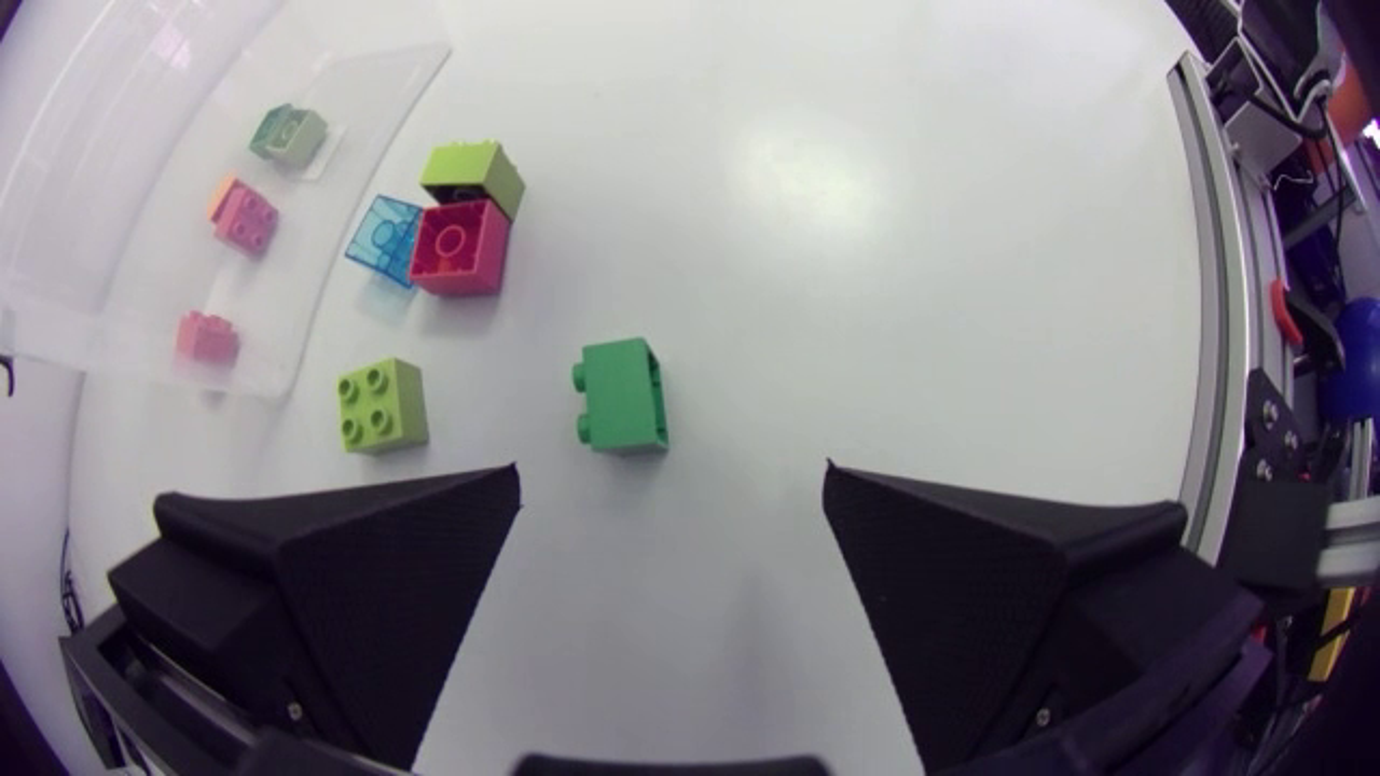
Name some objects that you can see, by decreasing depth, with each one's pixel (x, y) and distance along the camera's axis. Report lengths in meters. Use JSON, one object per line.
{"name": "green toy block", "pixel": [290, 123], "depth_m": 0.223}
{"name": "translucent blue toy block", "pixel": [384, 240], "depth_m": 0.177}
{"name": "pink toy block", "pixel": [460, 248], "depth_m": 0.169}
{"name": "green toy block", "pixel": [473, 171], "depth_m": 0.166}
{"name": "green toy block", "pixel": [382, 404], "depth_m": 0.161}
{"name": "green toy block", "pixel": [619, 382], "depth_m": 0.140}

